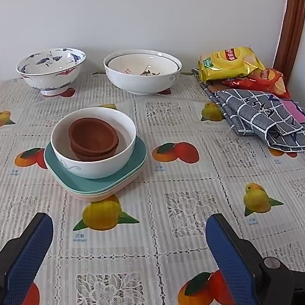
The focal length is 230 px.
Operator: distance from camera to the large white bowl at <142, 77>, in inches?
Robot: About 18.7in
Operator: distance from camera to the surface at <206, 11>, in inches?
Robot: About 23.1in
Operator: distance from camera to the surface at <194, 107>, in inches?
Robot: About 20.4in
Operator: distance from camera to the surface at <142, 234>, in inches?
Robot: About 11.3in
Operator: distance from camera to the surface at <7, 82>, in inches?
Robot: About 22.4in
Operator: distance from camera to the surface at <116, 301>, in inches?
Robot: About 8.5in
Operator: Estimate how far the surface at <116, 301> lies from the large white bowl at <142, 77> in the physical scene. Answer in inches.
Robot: About 16.5in
